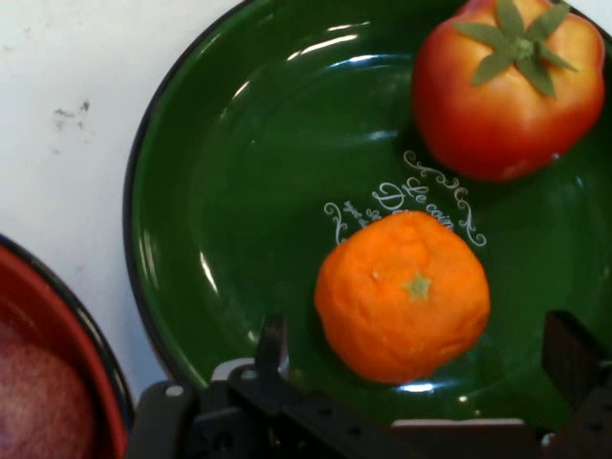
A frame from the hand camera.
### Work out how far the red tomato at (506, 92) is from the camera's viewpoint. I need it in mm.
Around 208 millimeters.

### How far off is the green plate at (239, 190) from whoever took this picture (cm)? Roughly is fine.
Approximately 26 centimeters.

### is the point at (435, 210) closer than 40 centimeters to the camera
yes

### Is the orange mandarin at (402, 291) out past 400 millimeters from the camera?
no

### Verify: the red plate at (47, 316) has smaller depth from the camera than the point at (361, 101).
yes

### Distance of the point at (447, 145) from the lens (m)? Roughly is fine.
Maybe 0.23 meters.

